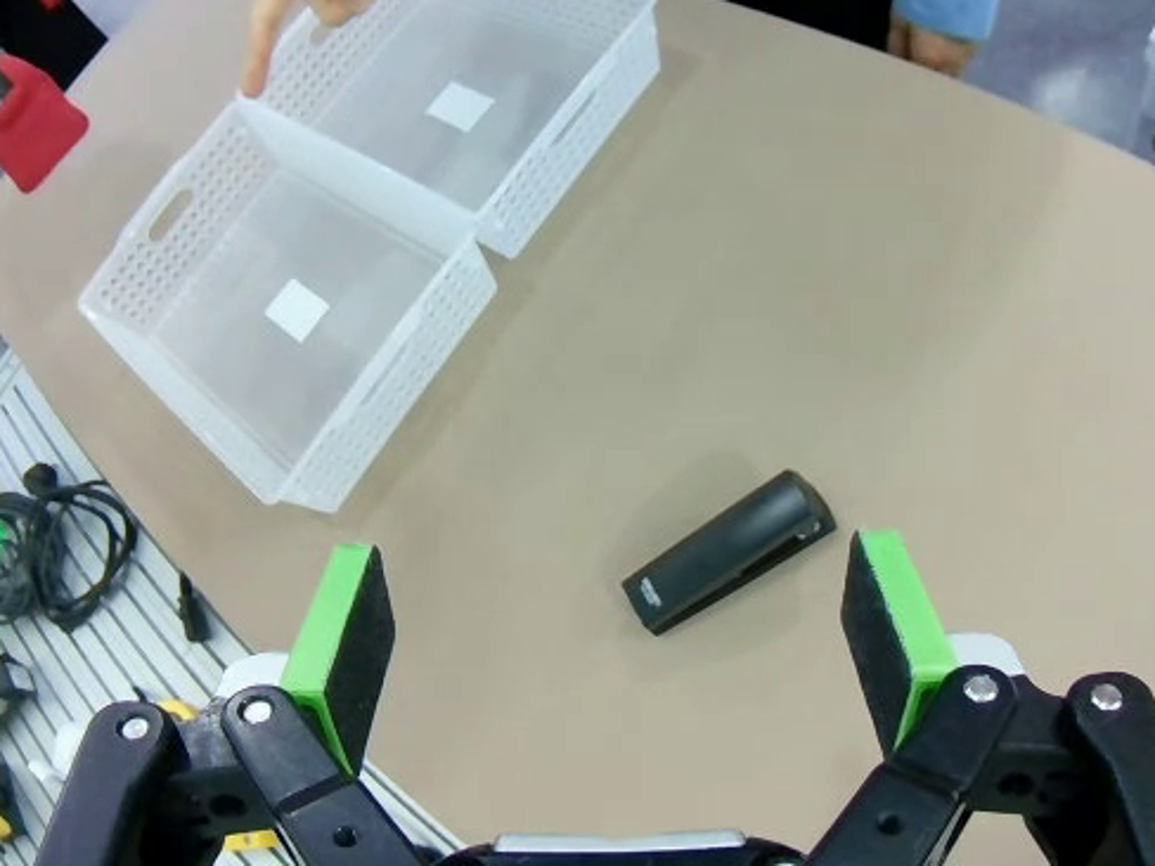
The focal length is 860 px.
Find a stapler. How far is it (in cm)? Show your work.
Position in the image: (725, 552)
Endpoints: (635, 609), (817, 495)
Size in the image = √((817 - 635)² + (609 - 495)²) = 215 px
Actual size ≈ 11.4 cm
Distance = focal length × actual size / size in the image = 860 × 11.4 / 215 = 45.6 cm
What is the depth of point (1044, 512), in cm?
43.5
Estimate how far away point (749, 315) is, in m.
0.535
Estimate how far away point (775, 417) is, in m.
0.502
